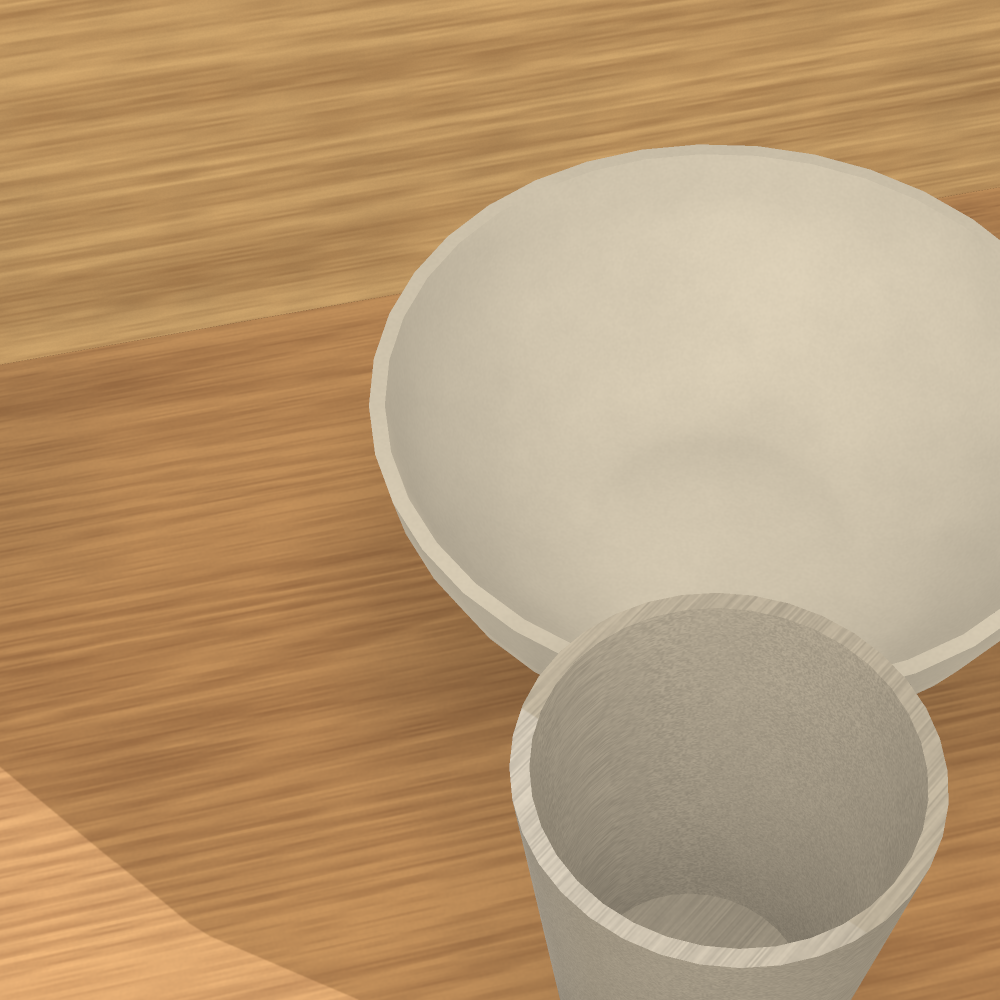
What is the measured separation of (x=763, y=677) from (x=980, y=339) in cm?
12.3

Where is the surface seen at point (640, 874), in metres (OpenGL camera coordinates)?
(0.025, -0.067, -0.400)

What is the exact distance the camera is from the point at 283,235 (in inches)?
36.29

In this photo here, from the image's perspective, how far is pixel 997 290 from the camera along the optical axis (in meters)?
0.451

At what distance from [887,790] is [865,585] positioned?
0.102 m

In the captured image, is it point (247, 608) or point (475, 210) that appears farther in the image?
point (475, 210)

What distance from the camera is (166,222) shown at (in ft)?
2.955

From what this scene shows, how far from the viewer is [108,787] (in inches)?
16.80

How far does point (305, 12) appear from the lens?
2.747 feet

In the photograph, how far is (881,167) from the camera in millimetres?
978

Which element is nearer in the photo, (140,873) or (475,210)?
(140,873)

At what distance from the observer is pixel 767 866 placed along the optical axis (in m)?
0.395

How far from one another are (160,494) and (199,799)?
0.076 metres

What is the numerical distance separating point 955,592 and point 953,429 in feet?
0.132

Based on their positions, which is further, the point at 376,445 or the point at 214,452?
the point at 214,452

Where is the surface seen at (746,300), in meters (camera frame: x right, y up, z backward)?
(0.053, 0.043, -0.481)

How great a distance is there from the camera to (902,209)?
46.1 cm
